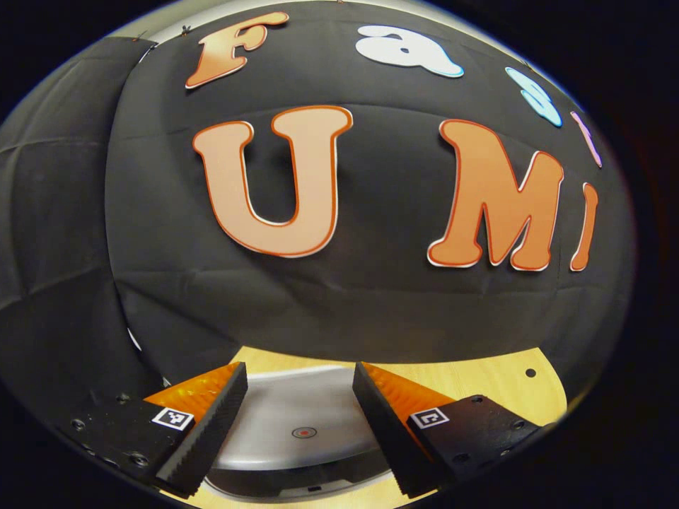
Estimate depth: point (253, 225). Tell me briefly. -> From the lens, point (253, 225) is about 0.454 metres away.
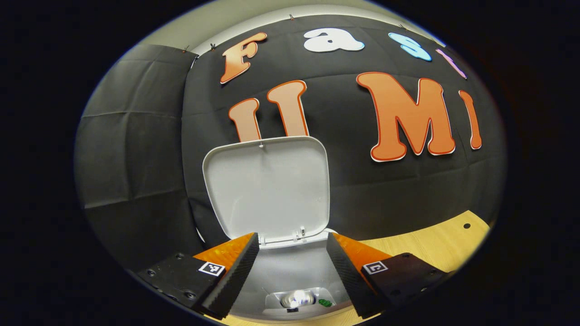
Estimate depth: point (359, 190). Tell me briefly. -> From the lens, point (359, 190) is about 0.450 metres away.
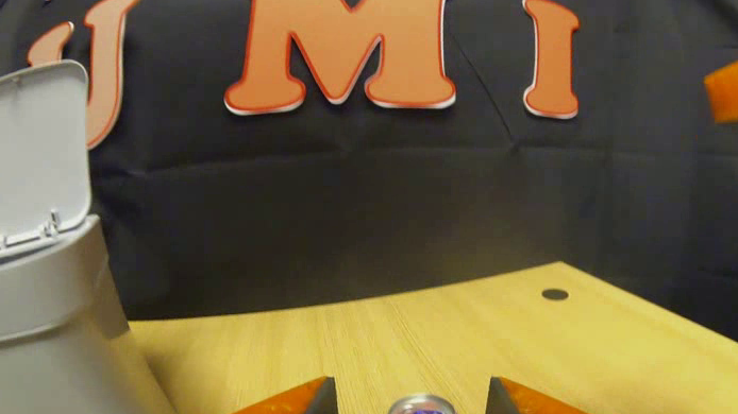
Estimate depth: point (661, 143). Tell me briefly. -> From the lens, point (661, 143) is about 0.633 metres away.
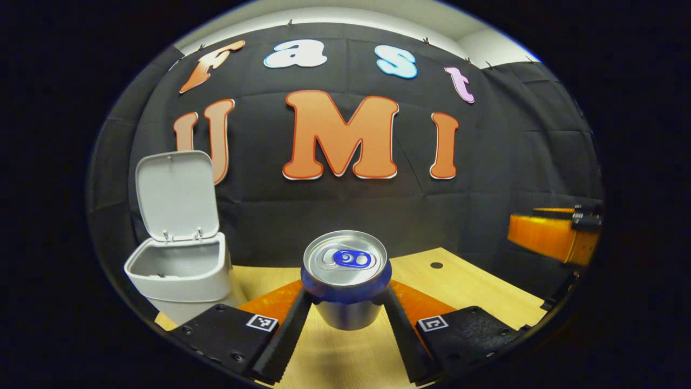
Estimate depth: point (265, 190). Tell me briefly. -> From the lens, point (265, 190) is about 0.587 metres away.
